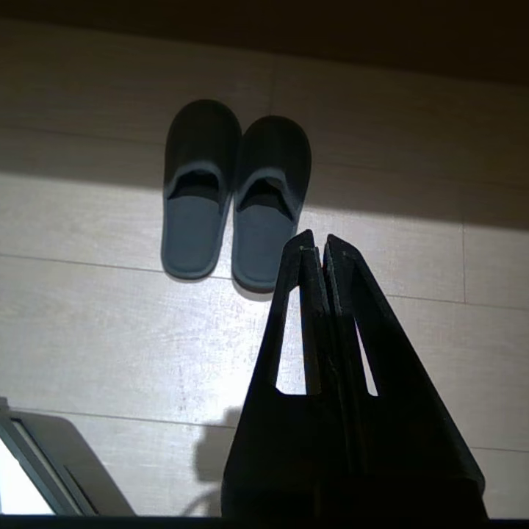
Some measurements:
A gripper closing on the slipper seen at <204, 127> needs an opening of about 9.5 centimeters.
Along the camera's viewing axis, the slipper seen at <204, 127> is 67.0 centimeters out.
